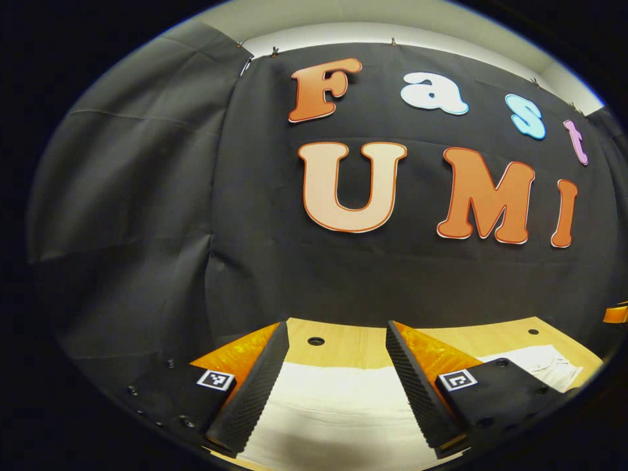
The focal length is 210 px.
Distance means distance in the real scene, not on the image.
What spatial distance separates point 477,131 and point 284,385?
3.555ft

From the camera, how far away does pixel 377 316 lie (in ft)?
2.291

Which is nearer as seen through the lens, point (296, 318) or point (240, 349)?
point (240, 349)

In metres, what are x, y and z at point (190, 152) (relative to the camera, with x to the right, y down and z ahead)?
(-0.478, -0.355, 0.637)

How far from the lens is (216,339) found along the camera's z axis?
0.647 metres

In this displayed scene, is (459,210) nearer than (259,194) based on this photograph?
Yes

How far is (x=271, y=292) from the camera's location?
0.762 m

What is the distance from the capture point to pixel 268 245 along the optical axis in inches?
29.72

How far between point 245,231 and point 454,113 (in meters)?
0.916

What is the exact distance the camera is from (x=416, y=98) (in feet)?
1.791

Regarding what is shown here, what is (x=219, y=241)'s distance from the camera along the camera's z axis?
69.7 centimetres

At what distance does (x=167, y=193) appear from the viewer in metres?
0.570

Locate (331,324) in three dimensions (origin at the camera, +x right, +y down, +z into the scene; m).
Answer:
(0.063, 0.400, 0.754)

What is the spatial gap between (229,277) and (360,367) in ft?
1.852

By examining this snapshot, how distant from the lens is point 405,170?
1.941 feet

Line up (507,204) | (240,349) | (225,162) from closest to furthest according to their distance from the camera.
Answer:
(240,349) < (507,204) < (225,162)

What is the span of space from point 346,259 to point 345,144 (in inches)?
17.51

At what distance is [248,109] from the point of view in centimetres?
72.8

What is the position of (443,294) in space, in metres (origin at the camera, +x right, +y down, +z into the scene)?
(0.457, 0.241, 0.613)

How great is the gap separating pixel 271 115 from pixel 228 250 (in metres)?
0.638

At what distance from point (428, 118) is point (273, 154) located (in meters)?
0.600

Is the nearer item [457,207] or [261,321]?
[457,207]

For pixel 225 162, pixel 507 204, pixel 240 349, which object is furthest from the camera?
pixel 225 162
